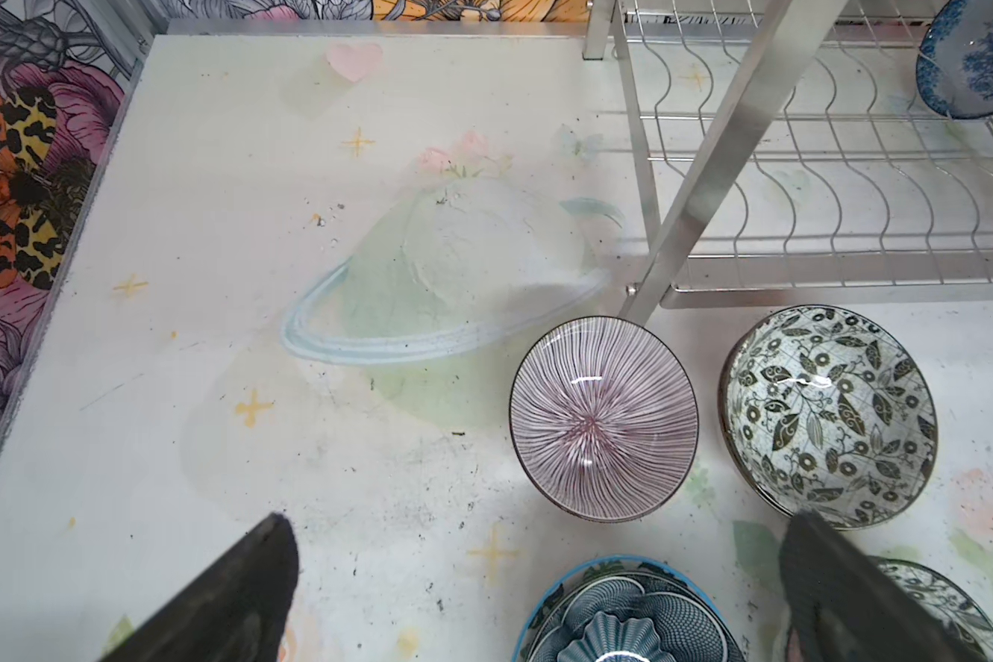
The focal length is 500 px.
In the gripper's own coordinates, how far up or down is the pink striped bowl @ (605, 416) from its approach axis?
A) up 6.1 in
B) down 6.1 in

B

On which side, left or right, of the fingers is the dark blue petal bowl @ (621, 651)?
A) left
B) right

B

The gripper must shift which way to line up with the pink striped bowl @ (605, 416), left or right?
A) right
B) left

A

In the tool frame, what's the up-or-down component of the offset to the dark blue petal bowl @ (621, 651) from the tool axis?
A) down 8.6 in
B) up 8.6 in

A

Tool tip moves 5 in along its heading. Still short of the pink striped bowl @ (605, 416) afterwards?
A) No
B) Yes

B

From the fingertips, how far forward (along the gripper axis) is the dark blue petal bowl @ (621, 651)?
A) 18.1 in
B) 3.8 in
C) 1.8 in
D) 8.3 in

B

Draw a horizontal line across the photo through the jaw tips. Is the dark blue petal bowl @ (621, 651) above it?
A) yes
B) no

B

